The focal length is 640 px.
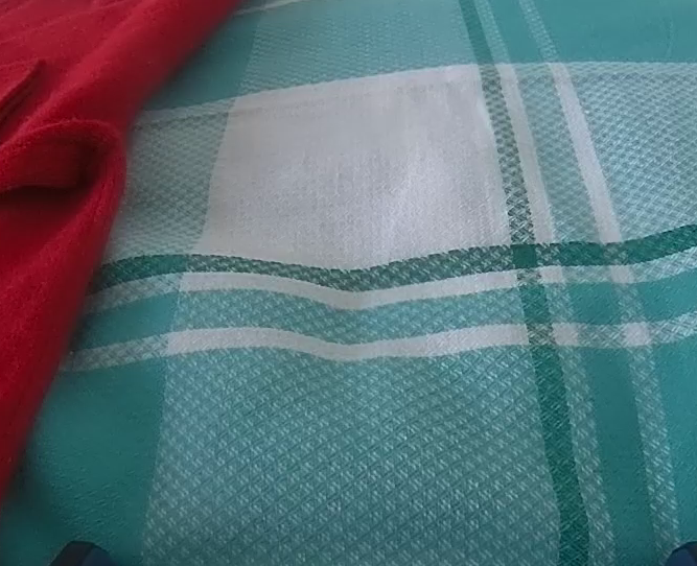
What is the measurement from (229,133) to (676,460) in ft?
0.47

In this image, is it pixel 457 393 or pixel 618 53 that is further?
pixel 618 53

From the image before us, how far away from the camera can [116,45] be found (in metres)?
0.19

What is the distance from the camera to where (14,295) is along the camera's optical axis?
0.13m

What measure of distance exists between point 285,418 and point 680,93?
0.15m

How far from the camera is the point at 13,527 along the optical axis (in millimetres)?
100

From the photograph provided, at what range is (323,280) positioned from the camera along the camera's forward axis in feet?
0.46

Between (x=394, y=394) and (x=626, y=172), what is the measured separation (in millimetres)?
86

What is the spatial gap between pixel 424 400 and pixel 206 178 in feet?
0.30

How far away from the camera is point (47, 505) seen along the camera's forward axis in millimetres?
102

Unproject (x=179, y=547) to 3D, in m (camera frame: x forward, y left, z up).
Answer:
(0.092, 0.027, -0.041)

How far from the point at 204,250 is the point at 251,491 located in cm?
6.7

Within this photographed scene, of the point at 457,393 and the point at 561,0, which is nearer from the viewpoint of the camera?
the point at 457,393

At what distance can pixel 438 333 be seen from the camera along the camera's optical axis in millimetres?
125

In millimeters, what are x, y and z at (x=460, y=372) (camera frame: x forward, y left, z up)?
(117, -21, -16)

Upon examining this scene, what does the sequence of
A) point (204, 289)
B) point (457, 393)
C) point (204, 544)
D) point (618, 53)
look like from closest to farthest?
point (204, 544) → point (457, 393) → point (204, 289) → point (618, 53)

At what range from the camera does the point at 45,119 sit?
16.4 centimetres

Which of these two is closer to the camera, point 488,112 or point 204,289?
point 204,289

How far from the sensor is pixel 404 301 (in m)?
0.13

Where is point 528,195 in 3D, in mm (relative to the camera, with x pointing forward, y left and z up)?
(149, -42, 21)

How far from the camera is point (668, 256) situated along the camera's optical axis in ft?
0.43

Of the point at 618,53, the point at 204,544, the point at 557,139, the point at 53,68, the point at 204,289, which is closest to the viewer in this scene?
the point at 204,544
